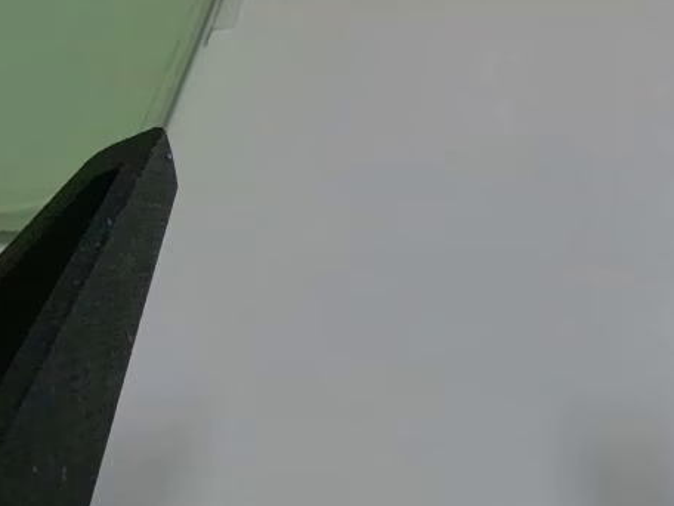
* **camera-to-spot at pixel (464, 323) distance:** 10 in
* **larger camera distance the spot at pixel (215, 292) or the spot at pixel (544, 9):** the spot at pixel (544, 9)
* **the spot at pixel (655, 301) camera distance:** 9 in
* **less depth (the spot at pixel (170, 361) vs the spot at pixel (320, 197)):** the spot at pixel (170, 361)
* **the spot at pixel (203, 268) depth from viewpoint:** 10 in
